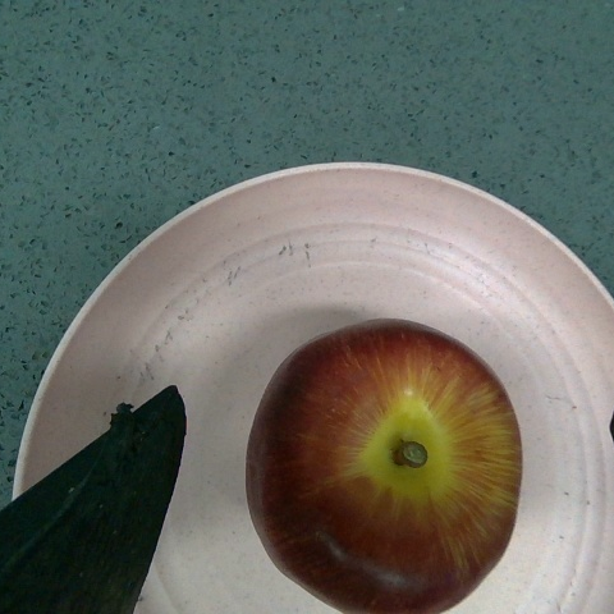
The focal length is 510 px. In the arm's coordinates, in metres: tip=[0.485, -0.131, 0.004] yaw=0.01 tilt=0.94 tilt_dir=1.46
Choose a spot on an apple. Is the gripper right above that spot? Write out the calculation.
Apple: pixel (385, 467)
Where the gripper would land: (372, 428)
Gap right in the picture ≈ 0.004 m
Gap up in the picture ≈ -0.009 m
Picture right, in the arm's axes = (cos(yaw), sin(yaw)) = (cos(0.01), sin(0.01)) = (1.000, 0.010)
Picture up, in the arm's axes = (-sin(yaw), cos(yaw)) = (-0.010, 1.000)
Move = gap right · picture right + gap up · picture up = 0.004 · (1.000, 0.010) + (-0.009) · (-0.010, 1.000) = (0.004, -0.009) m
Target = tip + move = (0.485, -0.131) + (0.004, -0.009) = (0.489, -0.140) m
Distance to move = √(0.004² + (-0.009)²) = 0.010 m
Lined up (within 0.02 m)? 0.010 < 0.02, so yes
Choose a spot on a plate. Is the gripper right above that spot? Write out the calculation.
Plate: pixel (358, 243)
Where the gripper would land: (372, 428)
Gap right in the picture ≈ 0.008 m (measured in the arm's xy plane; from this camera angle, the point appears left of the landing spot)
Gap up in the picture ≈ 0.084 m
Picture right, in the arm's axes = (cos(yaw), sin(yaw)) = (cos(0.01), sin(0.01)) = (1.000, 0.010)
Picture up, in the arm's axes = (-sin(yaw), cos(yaw)) = (-0.010, 1.000)
Move = gap right · picture right + gap up · picture up = 0.008 · (1.000, 0.010) + 0.084 · (-0.010, 1.000) = (0.007, 0.084) m
Target = tip + move = (0.485, -0.131) + (0.007, 0.084) = (0.492, -0.047) m
Distance to move = √(0.007² + 0.084²) = 0.084 m
Lined up (within 0.02 m)? 0.084 ≥ 0.02, so no
